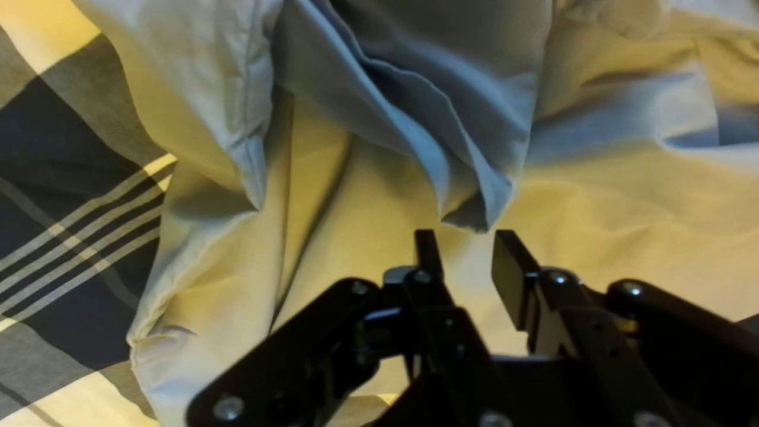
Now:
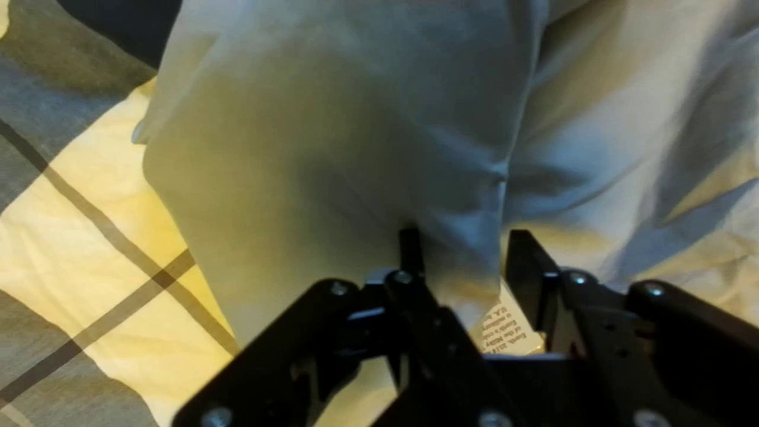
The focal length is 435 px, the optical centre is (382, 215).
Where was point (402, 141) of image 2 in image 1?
out of view
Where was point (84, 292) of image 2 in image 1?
out of view
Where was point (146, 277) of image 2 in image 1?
out of view
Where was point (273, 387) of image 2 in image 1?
on the gripper
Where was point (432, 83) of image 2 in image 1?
out of view
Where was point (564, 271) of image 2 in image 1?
on the gripper
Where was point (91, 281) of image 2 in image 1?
out of view
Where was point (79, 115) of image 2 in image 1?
out of view
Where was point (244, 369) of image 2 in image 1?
on the gripper
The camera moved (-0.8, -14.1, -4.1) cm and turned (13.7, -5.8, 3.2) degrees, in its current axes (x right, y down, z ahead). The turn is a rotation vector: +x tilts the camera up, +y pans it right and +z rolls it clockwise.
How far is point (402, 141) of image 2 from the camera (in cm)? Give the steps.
In image 1: out of view, so can't triangulate
Depth ≈ 15.2 cm
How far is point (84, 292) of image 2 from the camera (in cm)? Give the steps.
In image 1: out of view, so can't triangulate
Depth ≈ 24.1 cm
